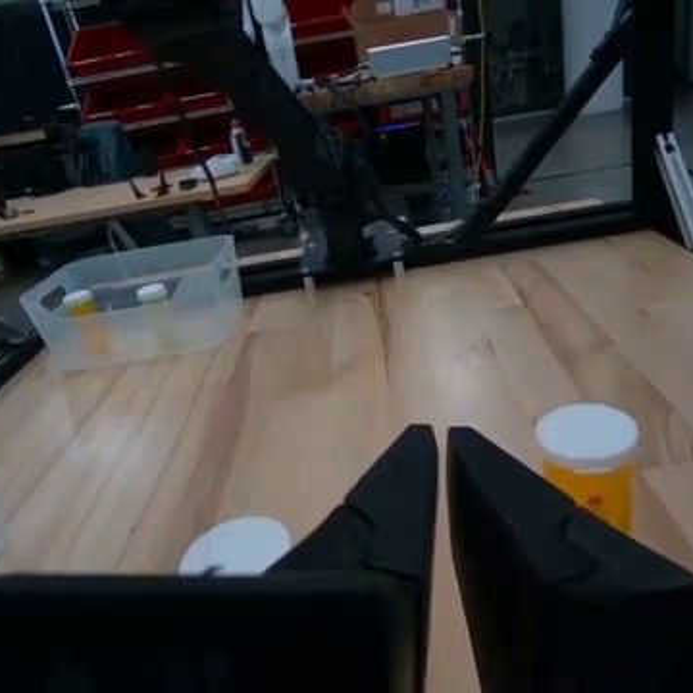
Q1. Which vertical way does the arm shift, in its camera's picture, to aim straight at the bottle?
A1. Down.

Q2. How far to the left or right of where the gripper is pointing is the bottle, in cm?
A2. 7 cm to the right.

Q3. How far should I advance the hand so its fingertips are level with the bottle, in cm?
A3. 14 cm.

